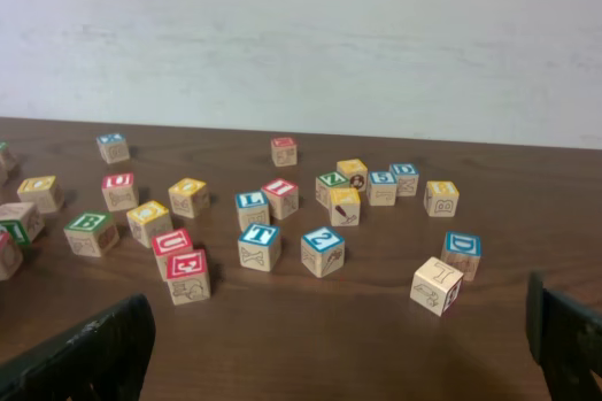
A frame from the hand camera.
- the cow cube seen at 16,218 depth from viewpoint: 34.7 cm
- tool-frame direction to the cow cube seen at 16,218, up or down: Down
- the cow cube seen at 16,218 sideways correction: Left: 30.3 cm
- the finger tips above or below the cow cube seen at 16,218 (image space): Below
